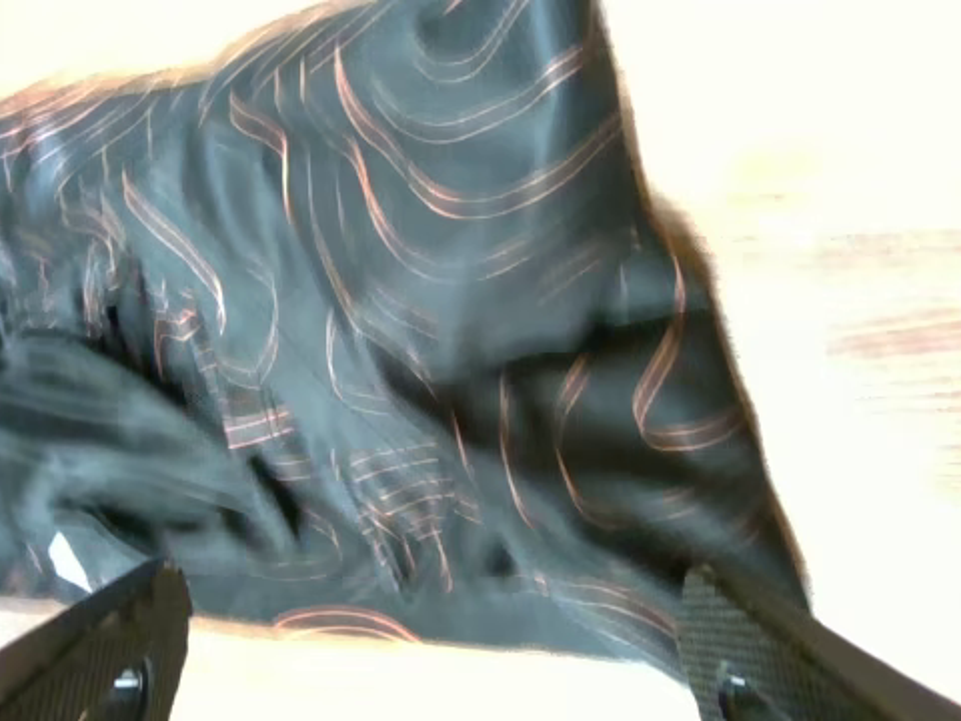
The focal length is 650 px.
To reach the patterned fabric at (285, 337), the hand has to go left.
The along-axis distance from the fingertips to the patterned fabric at (285, 337) works out to 14.5 centimetres.
